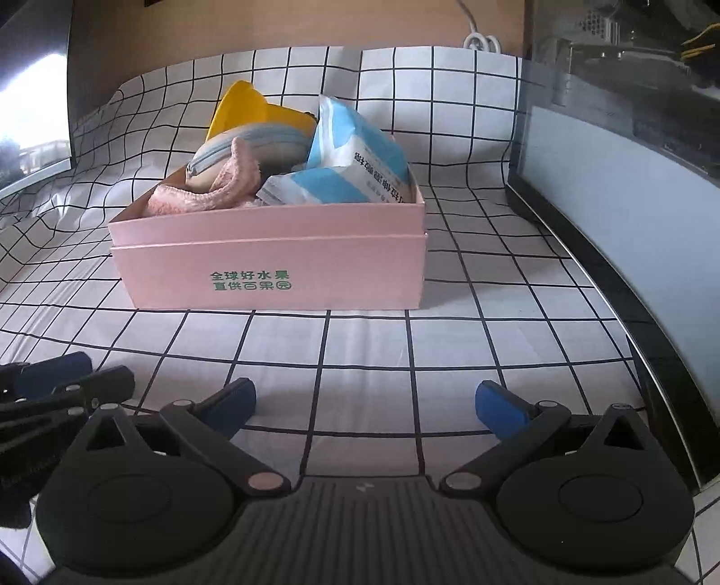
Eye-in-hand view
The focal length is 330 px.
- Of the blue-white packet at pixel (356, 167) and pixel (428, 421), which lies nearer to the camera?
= pixel (428, 421)
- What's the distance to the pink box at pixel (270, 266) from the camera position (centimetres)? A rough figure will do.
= 18
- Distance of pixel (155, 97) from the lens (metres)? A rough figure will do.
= 0.35
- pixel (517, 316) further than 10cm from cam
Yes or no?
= Yes.
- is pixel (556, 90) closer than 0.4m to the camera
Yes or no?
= Yes.
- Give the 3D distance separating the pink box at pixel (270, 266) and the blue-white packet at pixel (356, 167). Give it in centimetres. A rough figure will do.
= 7
